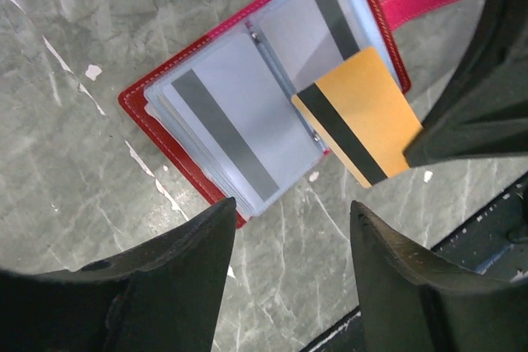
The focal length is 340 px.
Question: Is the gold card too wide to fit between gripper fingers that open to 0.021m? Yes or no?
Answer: Yes.

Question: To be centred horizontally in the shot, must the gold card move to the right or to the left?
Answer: Left.

